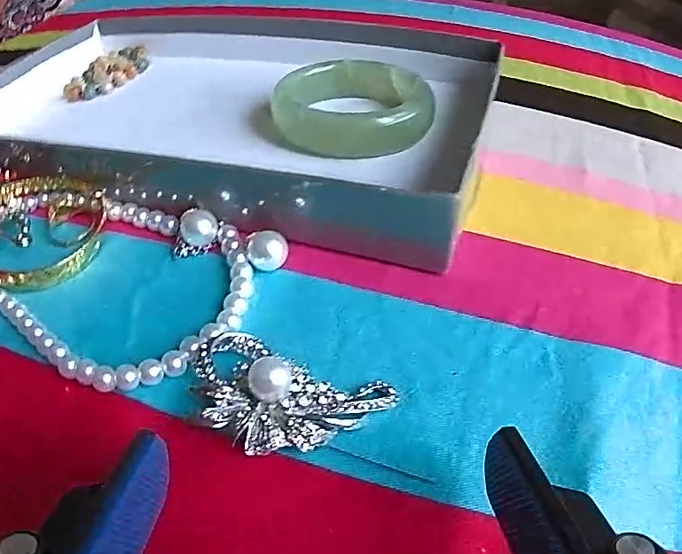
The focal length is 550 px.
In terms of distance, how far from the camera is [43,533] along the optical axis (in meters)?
0.073

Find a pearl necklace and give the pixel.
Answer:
(111, 351)

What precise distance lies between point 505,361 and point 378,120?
0.378ft

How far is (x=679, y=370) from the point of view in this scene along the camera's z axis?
15.1cm

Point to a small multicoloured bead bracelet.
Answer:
(106, 72)

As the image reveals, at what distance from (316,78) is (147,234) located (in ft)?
0.403

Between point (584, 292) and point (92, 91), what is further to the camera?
point (92, 91)

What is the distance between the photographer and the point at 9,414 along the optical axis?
0.462 ft

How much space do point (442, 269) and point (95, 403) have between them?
117mm

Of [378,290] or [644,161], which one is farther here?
[644,161]

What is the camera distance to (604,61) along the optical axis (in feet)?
1.189

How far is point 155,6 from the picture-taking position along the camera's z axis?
0.478 metres

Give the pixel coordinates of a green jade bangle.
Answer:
[352,107]

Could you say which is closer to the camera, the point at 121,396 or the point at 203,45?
the point at 121,396

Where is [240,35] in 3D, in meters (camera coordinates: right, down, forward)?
(-0.063, -0.155, 0.322)

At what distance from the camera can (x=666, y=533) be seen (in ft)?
0.369

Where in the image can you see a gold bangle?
(58, 249)

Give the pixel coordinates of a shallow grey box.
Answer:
(368,236)

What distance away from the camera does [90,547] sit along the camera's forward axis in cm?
7.1

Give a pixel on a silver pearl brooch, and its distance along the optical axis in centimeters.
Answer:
[284,400], 13.9 centimeters

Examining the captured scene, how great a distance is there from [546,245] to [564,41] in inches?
11.41

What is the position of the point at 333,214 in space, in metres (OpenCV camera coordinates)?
(-0.003, -0.020, 0.178)

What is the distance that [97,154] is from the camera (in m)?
0.193
